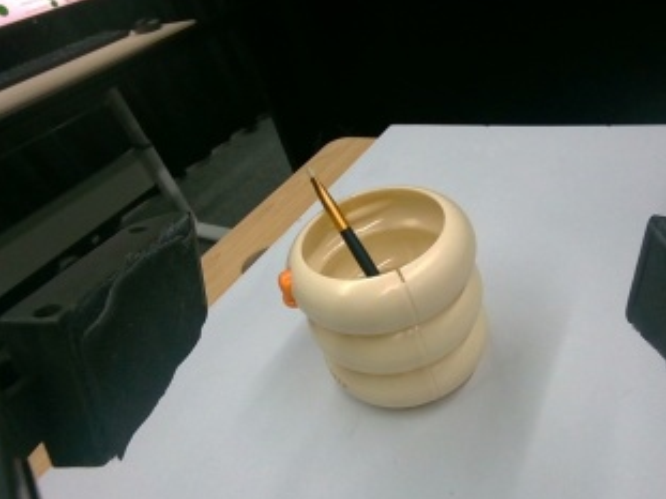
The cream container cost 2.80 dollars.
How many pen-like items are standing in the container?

There is one.

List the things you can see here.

A cream cup, a black and gold pen-like item, a pale tabletop, dark gripper jaws, and a desk in the background.

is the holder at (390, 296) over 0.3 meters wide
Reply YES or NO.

NO

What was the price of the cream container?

2.80 dollars

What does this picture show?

A cream-coloured ridged cup with a black and gold pen-like item in it stands on a pale tabletop, with dark gripper jaws at the left and right edges.

